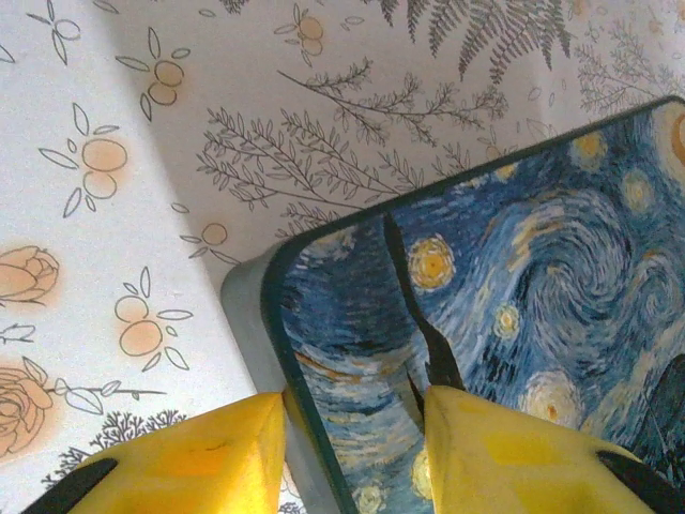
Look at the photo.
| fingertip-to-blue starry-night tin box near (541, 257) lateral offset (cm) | right: 5 |
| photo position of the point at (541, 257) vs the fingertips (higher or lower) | higher |
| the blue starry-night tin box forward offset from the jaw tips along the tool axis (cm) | 3 |
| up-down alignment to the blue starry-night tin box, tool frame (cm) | up: 2 |
